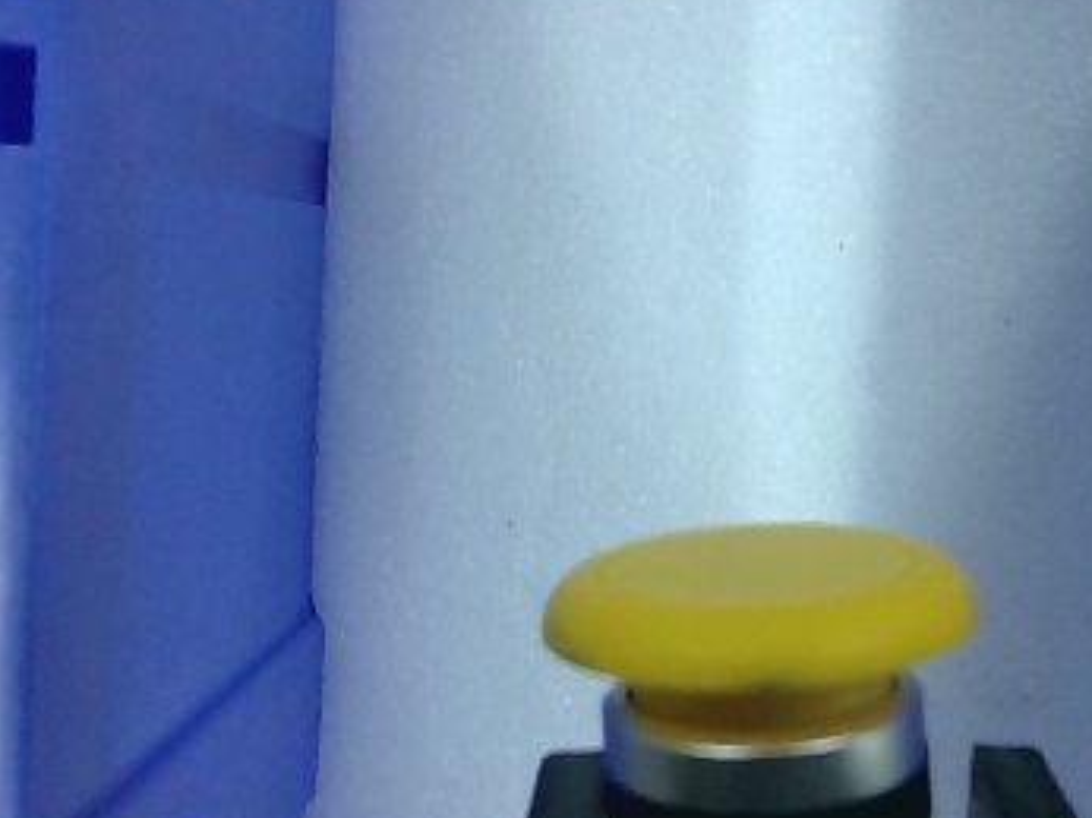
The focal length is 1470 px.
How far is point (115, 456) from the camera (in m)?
0.17
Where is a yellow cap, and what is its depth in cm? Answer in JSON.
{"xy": [762, 633], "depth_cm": 13.5}
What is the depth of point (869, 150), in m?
0.26
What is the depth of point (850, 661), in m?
0.13
